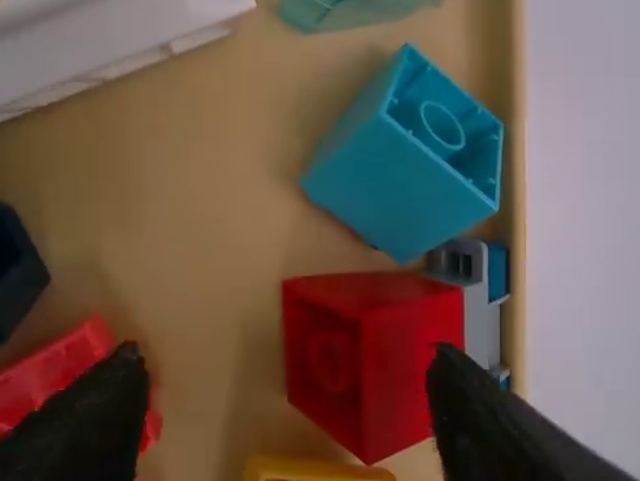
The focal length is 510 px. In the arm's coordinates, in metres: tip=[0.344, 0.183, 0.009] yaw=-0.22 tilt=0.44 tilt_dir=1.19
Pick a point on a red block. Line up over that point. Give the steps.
Red block: pixel (382, 345)
Where the gripper would land: (275, 319)
Error right in the picture: about 0.020 m
Error up in the picture: about 0.001 m
Picture right, in the arm's axes = (cos(yaw), sin(yaw)) = (cos(-0.22), sin(-0.22)) = (0.976, -0.218)
Picture up, in the arm's axes = (-sin(yaw), cos(yaw)) = (0.218, 0.976)
Move = error right * picture right + error up * picture up = 0.020 * (0.976, -0.218) + 0.001 * (0.218, 0.976) = (0.020, -0.003) m
New position = tip + move = (0.344, 0.183) + (0.020, -0.003) = (0.364, 0.180) m
Distance to move = sqrt(0.020^2 + (-0.003)^2) = 0.02022 m
Already lined up (within 0.02 m)? 0.02022 >= 0.02, so no
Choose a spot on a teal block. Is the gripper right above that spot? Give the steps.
Teal block: pixel (408, 163)
Where the gripper would land: (275, 319)
Error right in the picture: about 0.025 m
Error up in the picture: about 0.038 m
Picture right, in the arm's axes = (cos(yaw), sin(yaw)) = (cos(-0.22), sin(-0.22)) = (0.976, -0.218)
Picture up, in the arm's axes = (-sin(yaw), cos(yaw)) = (0.218, 0.976)
Move = error right * picture right + error up * picture up = 0.025 * (0.976, -0.218) + 0.038 * (0.218, 0.976) = (0.033, 0.032) m
New position = tip + move = (0.344, 0.183) + (0.033, 0.032) = (0.377, 0.215) m
Distance to move = sqrt(0.033^2 + 0.032^2) = 0.046 m
Lined up (within 0.02 m)? 0.046 >= 0.02, so no
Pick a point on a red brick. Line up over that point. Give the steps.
Red brick: pixel (0, 417)
Where the gripper would land: (275, 319)
Error right in the picture: about -0.063 m
Error up in the picture: about -0.017 m
Picture right, in the arm's axes = (cos(yaw), sin(yaw)) = (cos(-0.22), sin(-0.22)) = (0.976, -0.218)
Picture up, in the arm's axes = (-sin(yaw), cos(yaw)) = (0.218, 0.976)
Move = error right * picture right + error up * picture up = -0.063 * (0.976, -0.218) + (-0.017) * (0.218, 0.976) = (-0.065, -0.003) m
New position = tip + move = (0.344, 0.183) + (-0.065, -0.003) = (0.279, 0.180) m
Distance to move = sqrt((-0.065)^2 + (-0.003)^2) = 0.065 m
Already lined up (within 0.02 m)? 0.065 >= 0.02, so no
